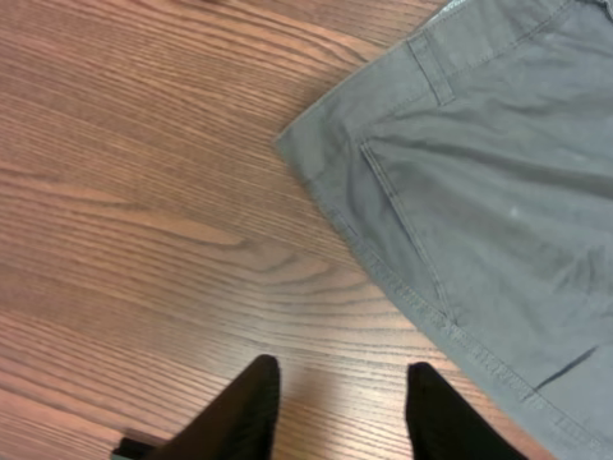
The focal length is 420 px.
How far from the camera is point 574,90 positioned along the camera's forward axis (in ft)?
0.889

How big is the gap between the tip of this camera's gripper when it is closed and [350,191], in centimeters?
22.3

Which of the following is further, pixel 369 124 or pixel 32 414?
pixel 32 414

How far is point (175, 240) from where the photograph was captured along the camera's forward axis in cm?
33.4

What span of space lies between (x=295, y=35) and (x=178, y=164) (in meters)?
0.128

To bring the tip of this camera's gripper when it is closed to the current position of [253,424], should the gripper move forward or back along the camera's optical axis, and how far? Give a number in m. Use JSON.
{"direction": "back", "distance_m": 0.021}

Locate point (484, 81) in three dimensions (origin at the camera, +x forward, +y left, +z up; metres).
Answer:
(0.279, -0.125, 0.104)

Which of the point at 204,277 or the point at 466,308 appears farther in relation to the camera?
the point at 204,277

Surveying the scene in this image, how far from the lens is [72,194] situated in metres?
0.340

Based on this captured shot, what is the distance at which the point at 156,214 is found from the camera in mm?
332

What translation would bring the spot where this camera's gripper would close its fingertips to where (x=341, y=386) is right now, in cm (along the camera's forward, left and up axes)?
(24.4, -2.1, -9.5)

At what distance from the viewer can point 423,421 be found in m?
0.077

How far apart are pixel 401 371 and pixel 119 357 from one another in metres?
0.236

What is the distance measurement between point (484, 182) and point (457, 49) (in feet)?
0.311

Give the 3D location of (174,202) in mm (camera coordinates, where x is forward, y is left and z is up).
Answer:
(328, 100, 21)

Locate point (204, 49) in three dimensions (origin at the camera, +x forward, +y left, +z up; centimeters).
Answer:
(30.3, 7.2, 12.9)

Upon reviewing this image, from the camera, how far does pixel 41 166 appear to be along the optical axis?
339 millimetres

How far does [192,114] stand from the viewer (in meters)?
0.313

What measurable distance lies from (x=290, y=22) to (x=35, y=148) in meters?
0.218

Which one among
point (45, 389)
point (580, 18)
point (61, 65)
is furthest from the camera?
point (45, 389)

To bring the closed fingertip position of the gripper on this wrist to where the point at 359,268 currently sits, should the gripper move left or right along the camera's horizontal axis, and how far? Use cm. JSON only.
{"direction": "right", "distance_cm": 3.3}

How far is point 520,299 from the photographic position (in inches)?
11.95

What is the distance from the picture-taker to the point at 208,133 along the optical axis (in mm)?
314

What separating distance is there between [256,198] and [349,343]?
0.444 ft

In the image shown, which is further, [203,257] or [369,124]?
[203,257]

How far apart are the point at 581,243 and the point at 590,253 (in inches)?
0.42

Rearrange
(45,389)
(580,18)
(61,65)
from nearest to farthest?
(580,18) → (61,65) → (45,389)
